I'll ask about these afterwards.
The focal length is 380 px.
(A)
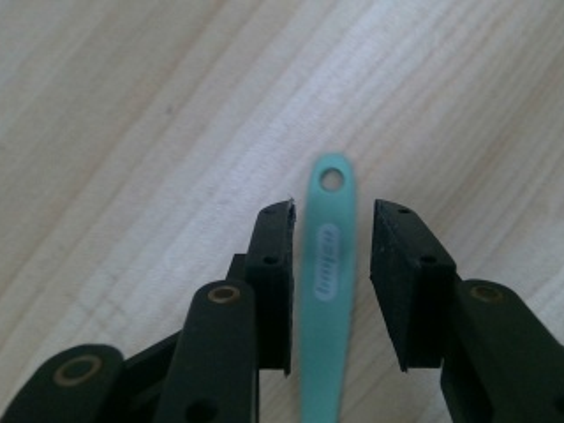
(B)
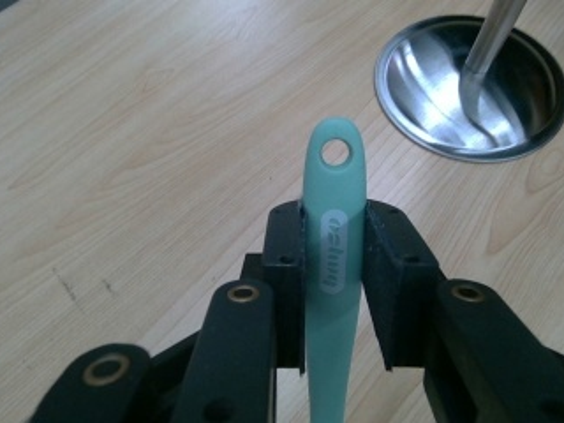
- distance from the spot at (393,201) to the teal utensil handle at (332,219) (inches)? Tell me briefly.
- About 6.9 inches.
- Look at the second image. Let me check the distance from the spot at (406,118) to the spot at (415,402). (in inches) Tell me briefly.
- Estimated: 7.6 inches.
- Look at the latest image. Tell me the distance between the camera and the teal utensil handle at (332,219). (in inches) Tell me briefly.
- The depth is 4.0 inches.
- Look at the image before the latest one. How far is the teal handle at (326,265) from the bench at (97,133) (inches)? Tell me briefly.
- roughly 3.7 inches
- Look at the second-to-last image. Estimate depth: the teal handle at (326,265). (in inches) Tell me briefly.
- About 5.1 inches from the camera.
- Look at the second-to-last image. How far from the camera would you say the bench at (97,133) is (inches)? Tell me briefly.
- Somewhere near 5.4 inches.
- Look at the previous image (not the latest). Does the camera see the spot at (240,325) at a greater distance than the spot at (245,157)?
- No
